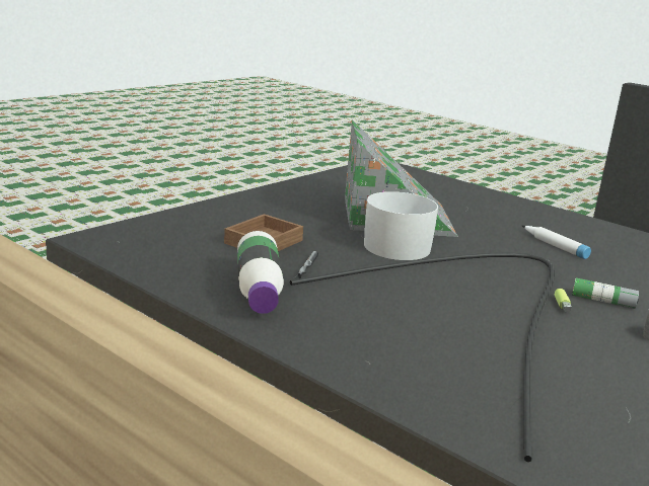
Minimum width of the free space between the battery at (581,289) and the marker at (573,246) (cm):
11.4
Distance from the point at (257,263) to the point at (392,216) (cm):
21.6
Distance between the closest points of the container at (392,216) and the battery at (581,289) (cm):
18.1
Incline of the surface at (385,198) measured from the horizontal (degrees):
90
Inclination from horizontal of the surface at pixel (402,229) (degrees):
89
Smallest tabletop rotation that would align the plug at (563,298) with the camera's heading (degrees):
3
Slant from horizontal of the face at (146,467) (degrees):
90
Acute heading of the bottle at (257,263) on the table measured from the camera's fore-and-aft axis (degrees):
9
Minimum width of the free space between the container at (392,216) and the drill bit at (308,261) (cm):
7.3
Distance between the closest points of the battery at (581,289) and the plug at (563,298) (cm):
1.2
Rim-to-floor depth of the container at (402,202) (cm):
5.7
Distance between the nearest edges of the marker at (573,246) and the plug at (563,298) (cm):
14.3
